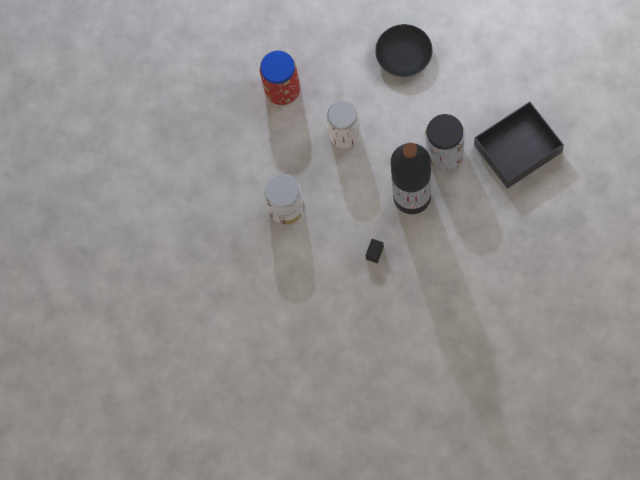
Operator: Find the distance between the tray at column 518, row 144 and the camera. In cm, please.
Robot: 398 centimeters.
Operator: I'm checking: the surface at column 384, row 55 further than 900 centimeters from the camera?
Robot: No.
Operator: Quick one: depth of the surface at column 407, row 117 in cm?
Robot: 402 centimeters.
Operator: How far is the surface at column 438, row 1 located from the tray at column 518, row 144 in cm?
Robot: 41 centimeters.
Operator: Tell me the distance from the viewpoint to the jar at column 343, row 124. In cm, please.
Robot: 389 centimeters.
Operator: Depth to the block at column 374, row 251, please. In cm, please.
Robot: 389 centimeters.
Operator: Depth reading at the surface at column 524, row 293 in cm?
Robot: 388 centimeters.
